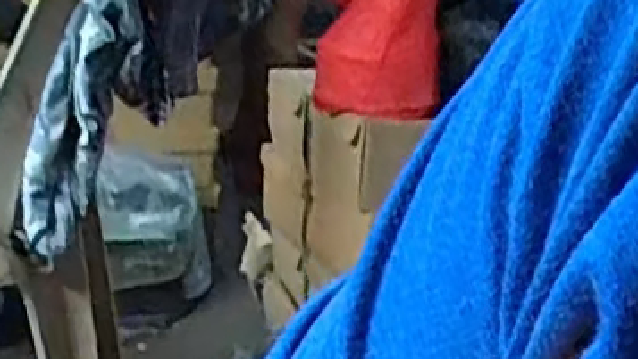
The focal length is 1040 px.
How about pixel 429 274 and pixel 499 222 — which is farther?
pixel 429 274

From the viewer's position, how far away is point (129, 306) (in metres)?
1.717

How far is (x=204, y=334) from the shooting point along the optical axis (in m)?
1.676

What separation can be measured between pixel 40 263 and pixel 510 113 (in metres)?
0.876

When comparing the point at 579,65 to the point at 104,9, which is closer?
the point at 579,65

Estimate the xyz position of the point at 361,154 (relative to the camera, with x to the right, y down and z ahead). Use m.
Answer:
(0.046, -0.027, 1.119)

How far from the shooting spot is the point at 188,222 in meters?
1.765

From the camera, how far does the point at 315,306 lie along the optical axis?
32.1cm

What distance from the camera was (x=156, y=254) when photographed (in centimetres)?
174.0

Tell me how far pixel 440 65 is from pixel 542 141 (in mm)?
977

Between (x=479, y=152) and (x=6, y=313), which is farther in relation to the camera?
(x=6, y=313)

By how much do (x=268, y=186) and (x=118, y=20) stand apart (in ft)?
1.411

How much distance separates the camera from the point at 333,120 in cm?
111.9

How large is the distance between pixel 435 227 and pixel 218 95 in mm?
1731

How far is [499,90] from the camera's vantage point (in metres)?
0.231

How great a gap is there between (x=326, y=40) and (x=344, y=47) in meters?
0.024

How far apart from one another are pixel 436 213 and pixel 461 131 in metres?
0.020

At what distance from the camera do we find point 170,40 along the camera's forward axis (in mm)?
1007

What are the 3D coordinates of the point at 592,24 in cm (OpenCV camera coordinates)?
(5.6, -3.2, 21.1)

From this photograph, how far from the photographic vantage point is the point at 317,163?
3.930 feet

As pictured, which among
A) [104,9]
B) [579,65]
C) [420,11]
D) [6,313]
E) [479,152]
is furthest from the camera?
[6,313]

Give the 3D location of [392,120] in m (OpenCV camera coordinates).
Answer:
(0.079, -0.064, 1.118)

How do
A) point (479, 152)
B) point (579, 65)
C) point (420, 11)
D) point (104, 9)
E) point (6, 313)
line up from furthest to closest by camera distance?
point (6, 313) > point (420, 11) > point (104, 9) > point (479, 152) > point (579, 65)
